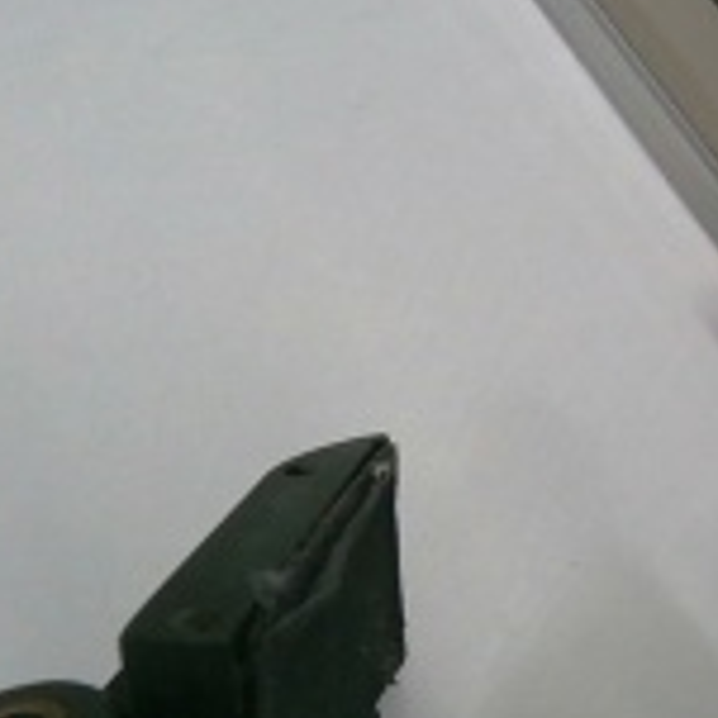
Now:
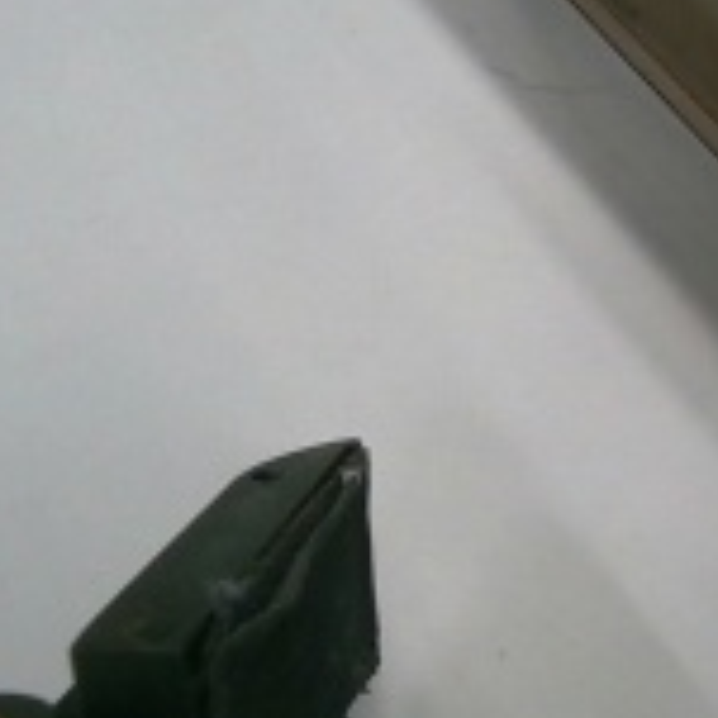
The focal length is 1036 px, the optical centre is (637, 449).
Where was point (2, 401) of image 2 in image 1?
[615, 85]
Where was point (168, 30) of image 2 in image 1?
out of view
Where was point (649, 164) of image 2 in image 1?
out of view
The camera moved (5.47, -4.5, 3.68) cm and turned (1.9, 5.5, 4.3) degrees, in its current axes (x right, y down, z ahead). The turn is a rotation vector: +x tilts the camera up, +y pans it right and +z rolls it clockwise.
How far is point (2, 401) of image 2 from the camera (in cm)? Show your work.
Match in image 1: (615, 85)
Lens distortion: small
Corrected for the turn = (615, 85) rotated by (-1.9, -5.5, -4.3) degrees = (490, 127)
Parallax in x = 490 − 2 = 488 px
Pixels from centre = 490 − 637 = -147 px
Depth = (focal length × move right − pixels from centre × move ahead) / parallax = (1036 × 5.47 − (-147) × 3.68) / 488 = (5666.92 − (-540.96)) / 488 = 6207.88 / 488 = 12.7 cm
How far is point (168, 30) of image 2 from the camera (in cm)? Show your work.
Match in image 1: out of view, so can't triangulate
Depth ≈ 15.8 cm
